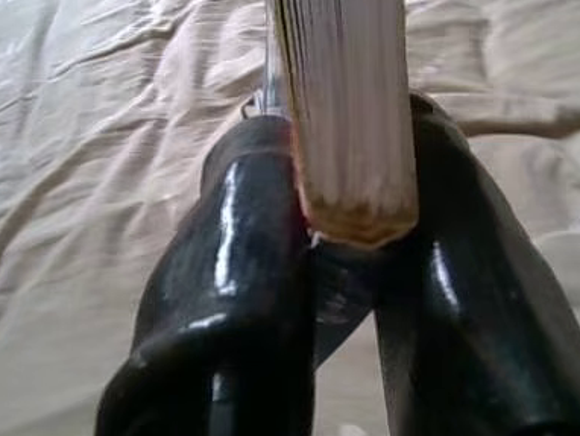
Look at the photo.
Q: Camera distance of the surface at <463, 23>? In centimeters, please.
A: Roughly 46 cm.
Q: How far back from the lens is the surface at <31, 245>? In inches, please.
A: Its depth is about 19 in.
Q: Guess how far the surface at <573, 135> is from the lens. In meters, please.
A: Maybe 0.36 m.
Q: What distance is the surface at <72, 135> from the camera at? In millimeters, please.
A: Somewhere near 558 mm.
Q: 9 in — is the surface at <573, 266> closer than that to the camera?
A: No
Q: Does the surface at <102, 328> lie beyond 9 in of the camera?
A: Yes
